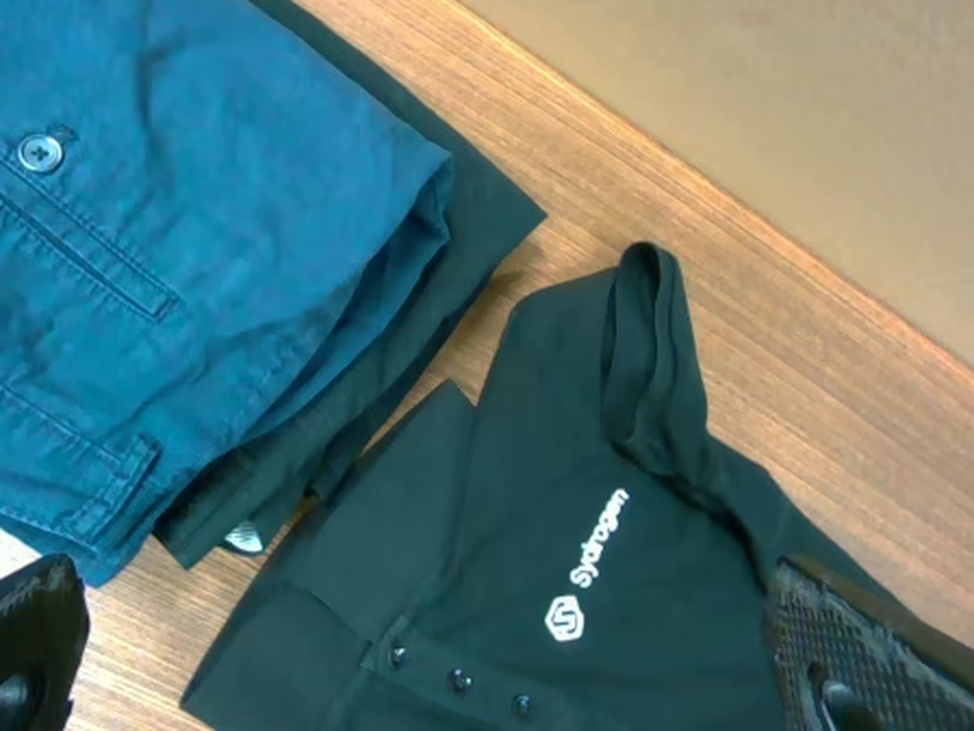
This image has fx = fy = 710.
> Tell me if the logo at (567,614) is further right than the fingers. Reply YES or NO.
YES.
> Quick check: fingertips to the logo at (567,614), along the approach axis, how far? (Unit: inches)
8.4 in.
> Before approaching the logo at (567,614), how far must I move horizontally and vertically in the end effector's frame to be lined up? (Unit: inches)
Right by 3.0 in and down by 9.3 in.
